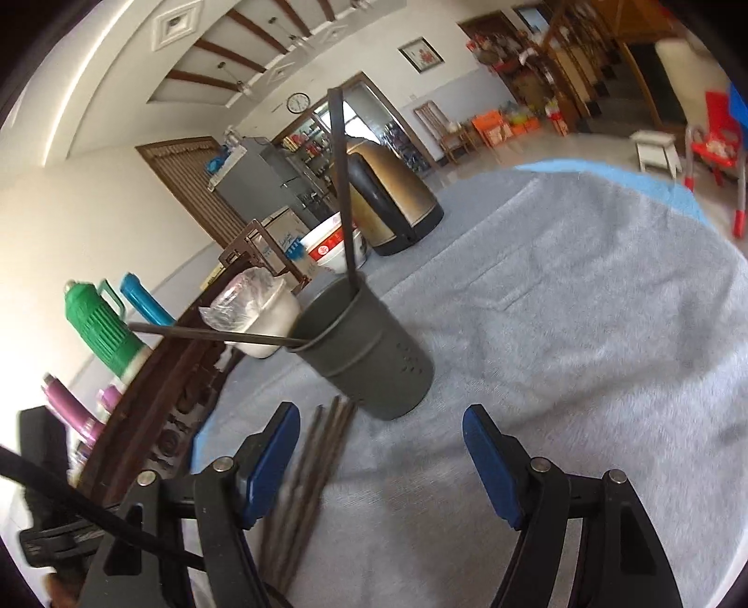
If you slide a card upward over the picture from the bottom, which of the kettle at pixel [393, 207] or the dark cup disappears sooner?
the dark cup
If the image were displayed upside down on a monitor, which of the dark cup or the kettle would a viewer see further down the screen?
the kettle
